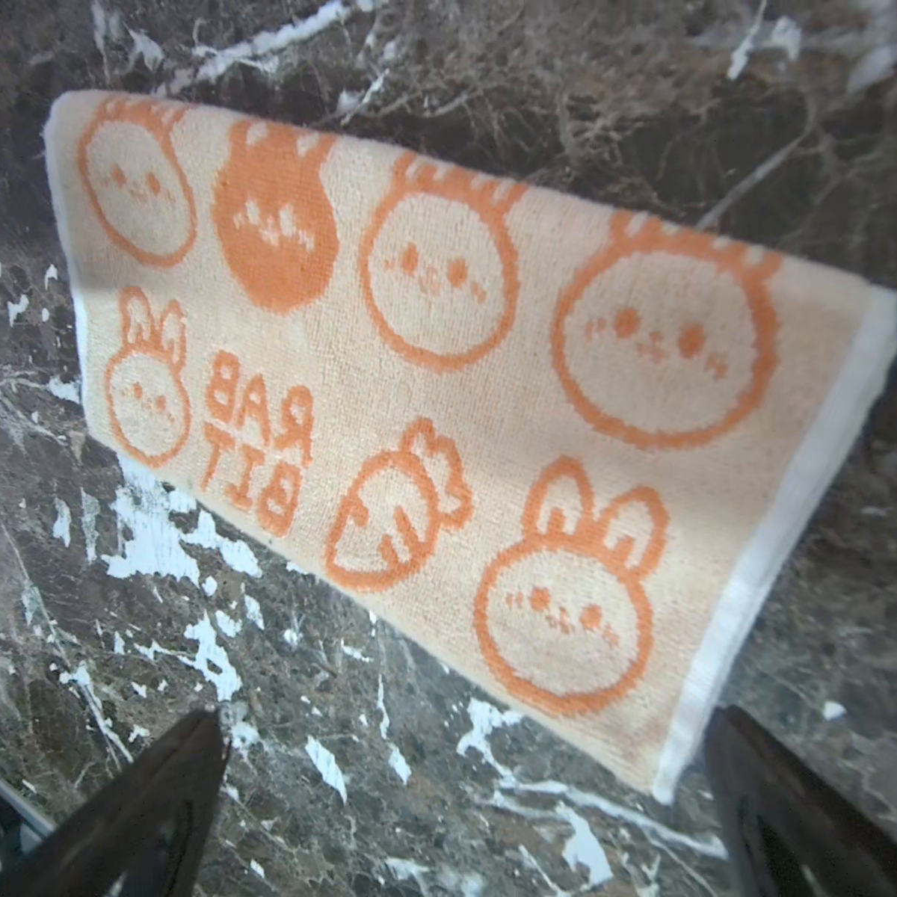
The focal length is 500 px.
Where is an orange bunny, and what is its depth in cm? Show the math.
Position in the image: (562, 602)
Edge pixels: (532, 705), (608, 504)
Apparent size = sqrt((608 - 532)^2 + (705 - 504)^2) = 215 px
Real size: about 5.8 cm
Depth = focal length * real size / apparent size = 500 * 5.8 / 215 = 13.5 cm
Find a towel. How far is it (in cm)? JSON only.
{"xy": [517, 400], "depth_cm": 14.0}
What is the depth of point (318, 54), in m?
0.162
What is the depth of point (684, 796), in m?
0.152
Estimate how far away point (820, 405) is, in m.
0.105
